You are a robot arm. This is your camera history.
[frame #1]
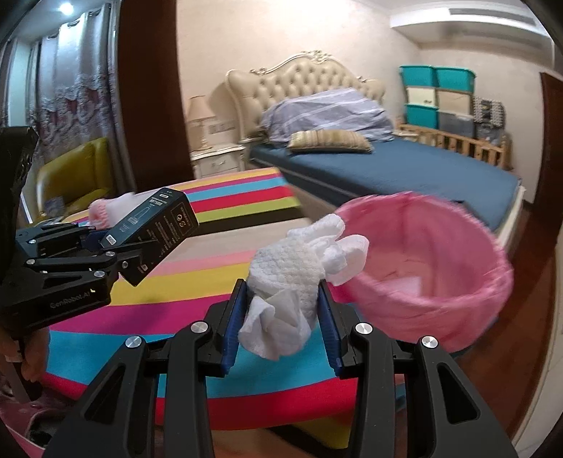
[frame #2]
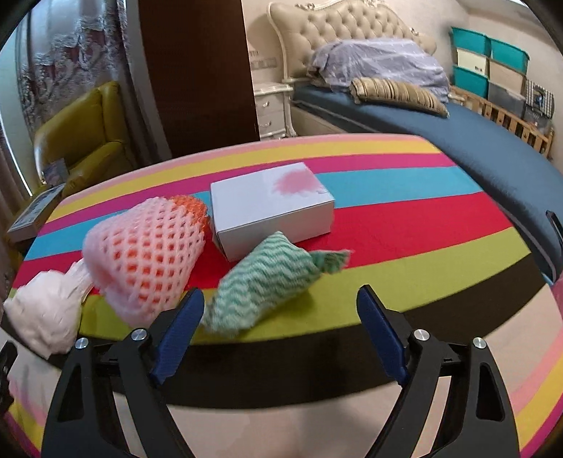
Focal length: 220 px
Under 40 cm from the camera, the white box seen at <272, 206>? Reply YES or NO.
YES
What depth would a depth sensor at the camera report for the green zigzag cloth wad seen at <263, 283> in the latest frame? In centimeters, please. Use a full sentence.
The green zigzag cloth wad seen at <263, 283> in the latest frame appears at a camera distance of 11.7 cm.
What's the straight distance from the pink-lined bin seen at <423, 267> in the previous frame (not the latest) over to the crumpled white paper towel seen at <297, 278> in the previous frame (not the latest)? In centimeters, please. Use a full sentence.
The direct distance between the pink-lined bin seen at <423, 267> in the previous frame (not the latest) and the crumpled white paper towel seen at <297, 278> in the previous frame (not the latest) works out to 33.5 cm.
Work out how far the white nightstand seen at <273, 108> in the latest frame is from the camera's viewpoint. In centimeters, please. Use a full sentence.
The distance between the lens and the white nightstand seen at <273, 108> in the latest frame is 133.9 cm.
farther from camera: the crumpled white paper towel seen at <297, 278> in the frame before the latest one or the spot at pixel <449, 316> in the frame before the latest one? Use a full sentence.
Between the crumpled white paper towel seen at <297, 278> in the frame before the latest one and the spot at pixel <449, 316> in the frame before the latest one, the one lying at greater depth is the spot at pixel <449, 316> in the frame before the latest one.
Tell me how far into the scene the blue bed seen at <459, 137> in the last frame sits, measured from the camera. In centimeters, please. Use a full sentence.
The distance between the lens and the blue bed seen at <459, 137> in the last frame is 66.9 cm.
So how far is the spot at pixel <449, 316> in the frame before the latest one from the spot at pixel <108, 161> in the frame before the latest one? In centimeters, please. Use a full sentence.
Measured point to point, the spot at pixel <449, 316> in the frame before the latest one and the spot at pixel <108, 161> in the frame before the latest one are 208.0 cm apart.
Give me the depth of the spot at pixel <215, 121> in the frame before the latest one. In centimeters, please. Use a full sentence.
As far as I can tell, the spot at pixel <215, 121> in the frame before the latest one is 183.2 cm from the camera.
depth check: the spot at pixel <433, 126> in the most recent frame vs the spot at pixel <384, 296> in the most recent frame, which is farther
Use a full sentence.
In terms of distance to the camera, between the spot at pixel <433, 126> in the most recent frame and the spot at pixel <384, 296> in the most recent frame the larger belongs to the spot at pixel <433, 126> in the most recent frame.
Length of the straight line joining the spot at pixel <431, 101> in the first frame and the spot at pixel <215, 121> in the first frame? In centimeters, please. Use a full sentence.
The spot at pixel <431, 101> in the first frame and the spot at pixel <215, 121> in the first frame are 283.6 cm apart.
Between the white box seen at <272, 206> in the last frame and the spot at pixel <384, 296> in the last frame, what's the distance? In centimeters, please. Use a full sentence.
In the real scene, the white box seen at <272, 206> in the last frame and the spot at pixel <384, 296> in the last frame are separated by 10.0 cm, point to point.
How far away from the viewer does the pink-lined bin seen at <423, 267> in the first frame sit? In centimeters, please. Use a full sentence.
The pink-lined bin seen at <423, 267> in the first frame sits 33.2 cm from the camera.
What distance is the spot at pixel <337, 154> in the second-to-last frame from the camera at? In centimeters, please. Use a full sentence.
From the lens, the spot at pixel <337, 154> in the second-to-last frame is about 126.2 cm away.
